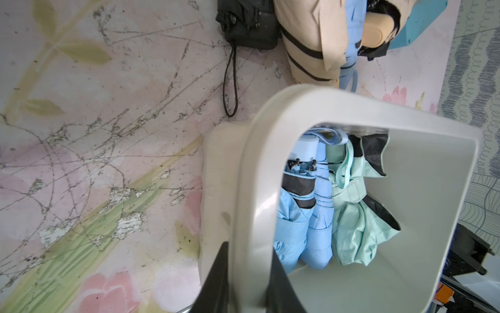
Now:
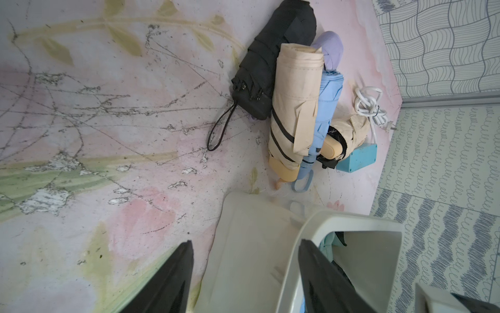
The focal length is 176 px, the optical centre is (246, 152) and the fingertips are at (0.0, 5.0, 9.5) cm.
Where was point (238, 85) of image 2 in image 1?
[226, 22]
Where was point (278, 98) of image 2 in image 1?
[283, 8]
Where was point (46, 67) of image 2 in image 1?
[47, 128]
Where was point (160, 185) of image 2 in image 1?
[203, 171]
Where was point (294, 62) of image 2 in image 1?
out of view
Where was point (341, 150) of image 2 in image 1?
[393, 25]
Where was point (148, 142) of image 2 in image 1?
[171, 142]
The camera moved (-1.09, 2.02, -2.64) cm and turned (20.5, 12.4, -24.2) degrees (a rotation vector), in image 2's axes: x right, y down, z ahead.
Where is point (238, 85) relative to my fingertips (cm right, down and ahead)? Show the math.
In image 1: (226, 22)
Lens distortion: small
Without the rotation = (226, 22) rotated by (-20.5, -12.4, 24.2) degrees = (229, 95)
Shift in y = 95 - 85 = 10 px
Pixels from centre = 95 - 152 = -57 px
Depth = (focal length × move down - pixels from centre × move ahead) / shift = (176 × 2.02 - (-57) × (-2.64)) / 10 = (355.52 - 150.48) / 10 = 205.04 / 10 = 20.5 cm
Right of the camera ≈ -0.9 cm
Down from the camera ≈ -7.3 cm
From the fingertips = (right, down, depth) - fingertips = (-0.9, -7.3, 20.5) - (0.0, 5.0, 9.5) = (-0.9, -12.3, 11.0) cm
Is that point where the fingertips would close? no
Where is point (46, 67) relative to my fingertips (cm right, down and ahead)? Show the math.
In image 1: (47, 128)
Lens distortion: small
Without the rotation = (47, 128) rotated by (-20.5, -12.4, 24.2) degrees = (-19, 84)
Shift in x = -19 - 46 = -65 px
Pixels from centre = -19 - 246 = -265 px
Depth = (focal length × move right - pixels from centre × move ahead) / shift = (176 × (-1.09) - (-265) × (-2.64)) / (-65) = (-191.84 - 699.6) / (-65) = -891.44 / (-65) = 13.7 cm
Right of the camera ≈ -15.6 cm
Down from the camera ≈ -6.2 cm
From the fingertips = (right, down, depth) - fingertips = (-15.6, -6.2, 13.7) - (0.0, 5.0, 9.5) = (-15.6, -11.2, 4.2) cm
Is that point where the fingertips would close? no
